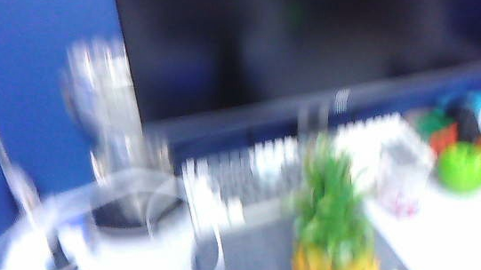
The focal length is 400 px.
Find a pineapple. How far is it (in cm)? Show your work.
Location: (335, 264)
Edge pixels: (296, 229), (372, 229)
Size in pixels = 372 - 296 = 76 px
Actual size ≈ 8.2 cm
Distance from the camera = focal length * actual size / size in pixels = 400 * 8.2 / 76 = 43.2 cm
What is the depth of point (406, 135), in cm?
75.4
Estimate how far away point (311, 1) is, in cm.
54.5
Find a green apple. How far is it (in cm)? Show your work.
Location: (461, 164)
Edge pixels: (463, 142), (463, 192)
Size in pixels = 192 - 142 = 50 px
Actual size ≈ 8.4 cm
Distance from the camera = focal length * actual size / size in pixels = 400 * 8.4 / 50 = 67.2 cm
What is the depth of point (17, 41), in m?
0.582
